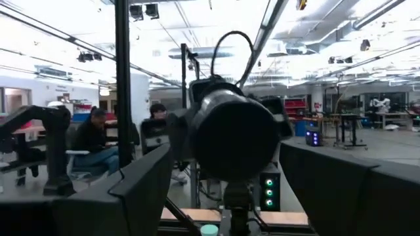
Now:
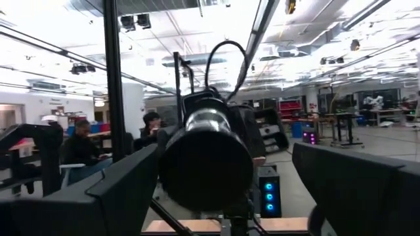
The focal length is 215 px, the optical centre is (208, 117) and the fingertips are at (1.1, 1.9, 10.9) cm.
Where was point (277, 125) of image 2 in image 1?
[284, 116]
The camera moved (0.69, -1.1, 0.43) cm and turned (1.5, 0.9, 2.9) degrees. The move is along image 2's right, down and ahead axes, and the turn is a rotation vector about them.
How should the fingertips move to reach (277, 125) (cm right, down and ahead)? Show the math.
Same point in image 1: (284, 116)
Lens distortion: small
With the camera's turn undone = (284, 116) rotated by (-1.5, -0.9, -2.9) degrees = (280, 118)
Disparity in y = 118 - 125 = -7 px, too small to triangulate
Depth by eye: about 26.4 cm
Right of the camera = (x - centre x) * depth / focal length = (277 - 208) * 26.4 / 215 = 8.5 cm
Down from the camera = (y - centre y) * depth / focal length = (125 - 117) * 26.4 / 215 = 1.0 cm
From the fingertips = (right, down, depth) - fingertips = (8.5, 1.0, 26.4) - (1.1, 1.9, 10.9) = (7.4, -0.9, 15.5) cm
Would the fingertips close on that exact spot? no
